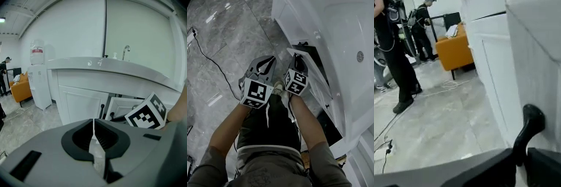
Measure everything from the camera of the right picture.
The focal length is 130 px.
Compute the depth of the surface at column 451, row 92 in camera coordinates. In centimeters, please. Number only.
163
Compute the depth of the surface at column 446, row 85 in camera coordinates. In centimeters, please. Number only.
189
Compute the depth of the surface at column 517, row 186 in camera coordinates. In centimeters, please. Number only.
51
